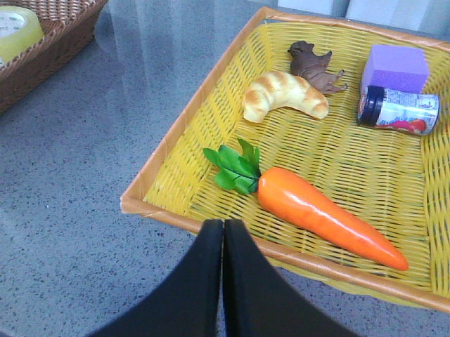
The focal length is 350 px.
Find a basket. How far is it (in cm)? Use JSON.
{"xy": [388, 175], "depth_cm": 36.9}
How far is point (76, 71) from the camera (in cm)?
49.3
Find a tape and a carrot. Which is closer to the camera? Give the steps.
Tape: at (21, 31), depth ≈ 46.3 cm
Carrot: at (285, 194), depth ≈ 30.5 cm
Depths: 30.5 < 46.3
Closer to the camera: carrot
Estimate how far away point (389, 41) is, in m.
0.471
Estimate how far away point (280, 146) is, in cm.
39.6
